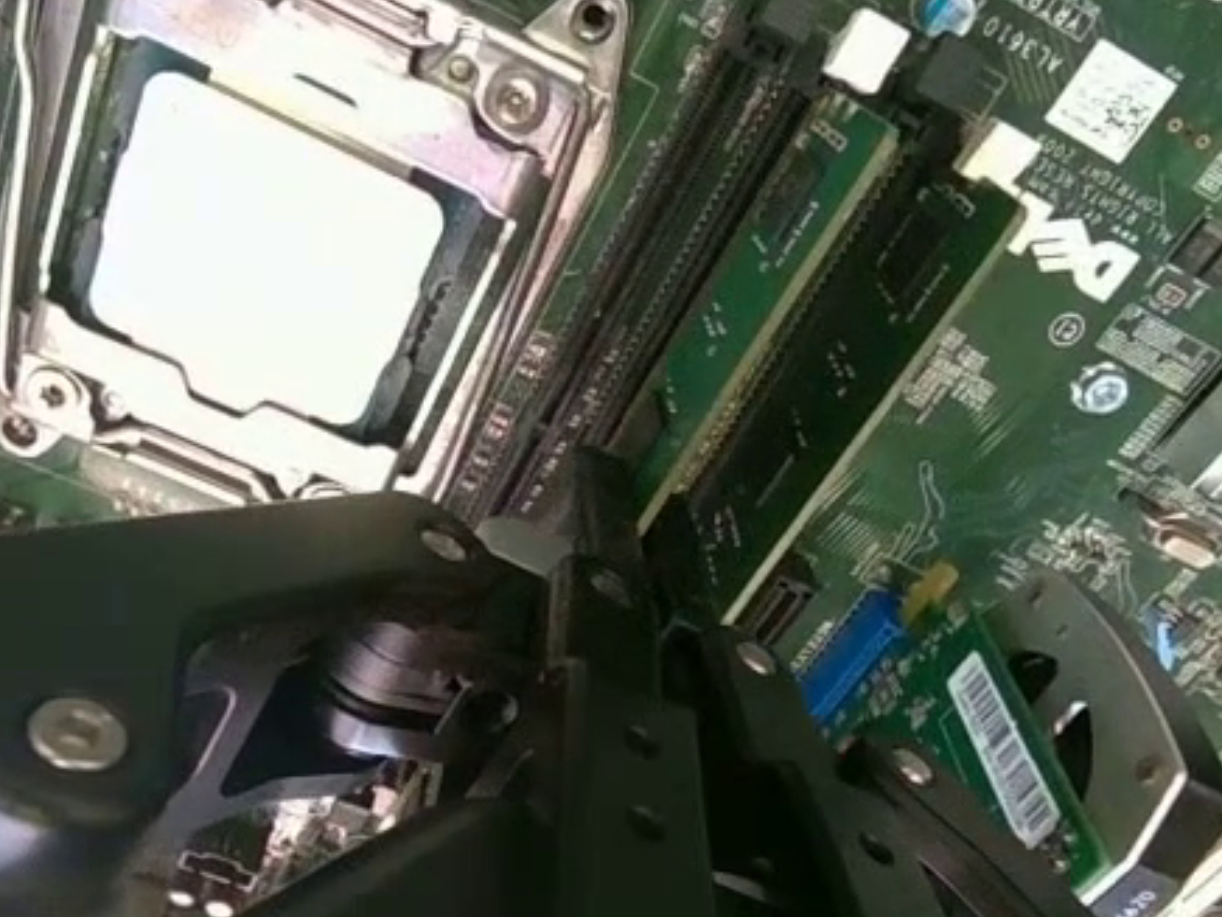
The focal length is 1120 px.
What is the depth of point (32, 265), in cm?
16.0
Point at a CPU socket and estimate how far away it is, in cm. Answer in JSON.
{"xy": [318, 175], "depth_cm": 14.9}
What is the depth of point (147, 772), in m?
0.074
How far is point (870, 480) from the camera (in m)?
0.179
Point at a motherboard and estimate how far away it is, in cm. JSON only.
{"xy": [971, 250], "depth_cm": 13.2}
